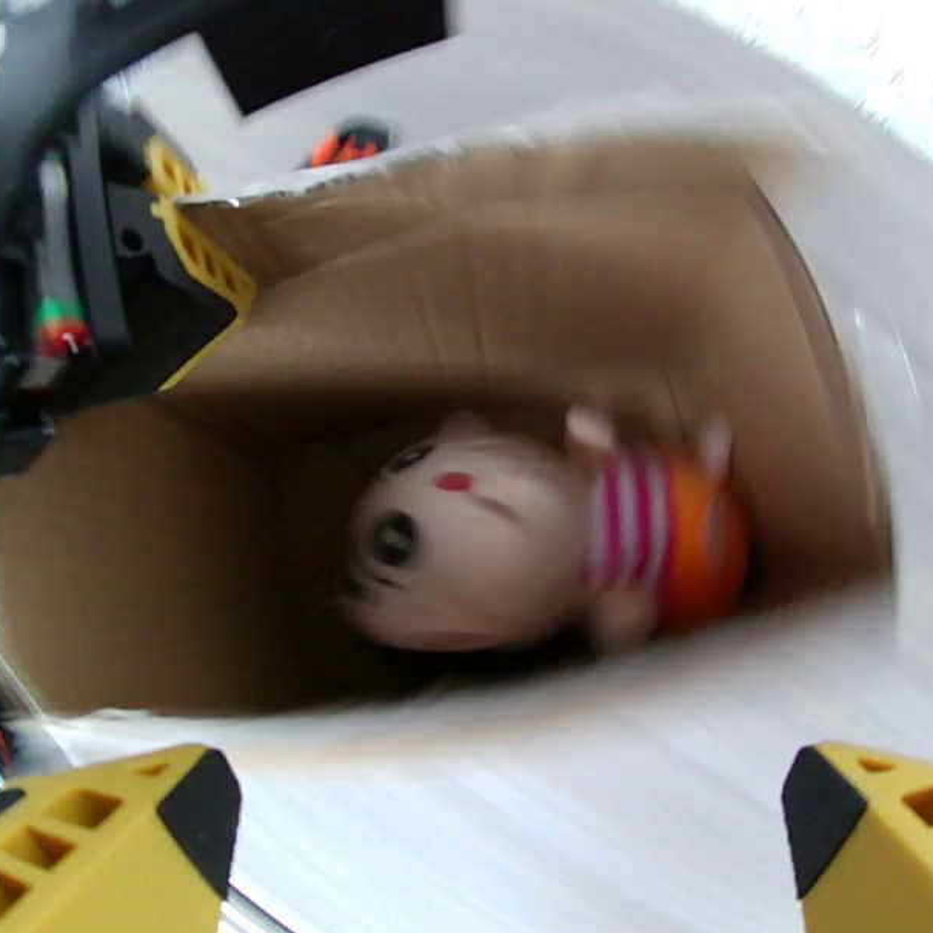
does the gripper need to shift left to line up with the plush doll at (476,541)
yes
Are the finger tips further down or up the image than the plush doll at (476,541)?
down
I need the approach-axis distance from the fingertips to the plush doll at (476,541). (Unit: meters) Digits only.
0.140
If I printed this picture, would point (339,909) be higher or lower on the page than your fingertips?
lower
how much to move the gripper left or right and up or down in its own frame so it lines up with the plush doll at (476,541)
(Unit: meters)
left: 0.016, then down: 0.045
